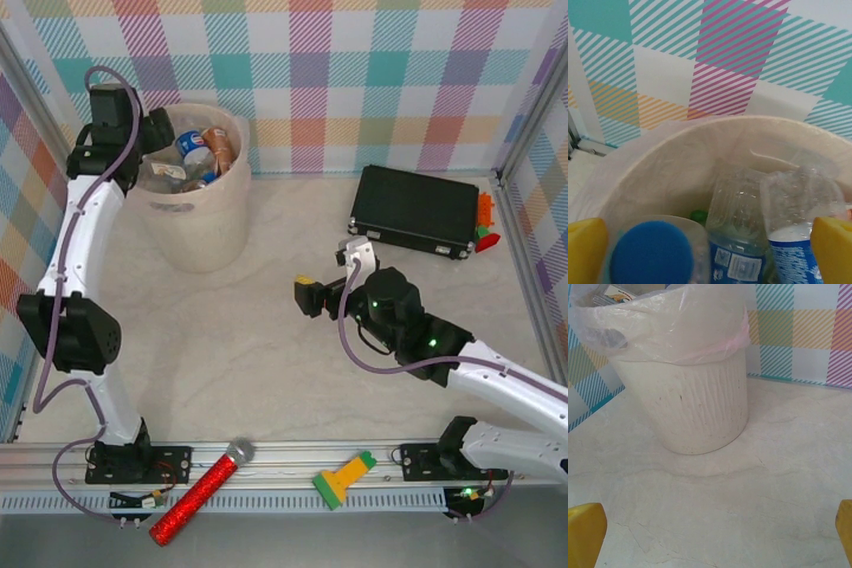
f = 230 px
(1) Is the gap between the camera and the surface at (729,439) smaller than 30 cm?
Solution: No.
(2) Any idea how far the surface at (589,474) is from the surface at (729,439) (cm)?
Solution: 30.9 cm.
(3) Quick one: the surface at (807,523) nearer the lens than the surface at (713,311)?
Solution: No.
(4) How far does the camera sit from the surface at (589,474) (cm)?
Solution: 50.3 cm.
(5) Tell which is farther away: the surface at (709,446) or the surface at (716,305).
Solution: The surface at (709,446).
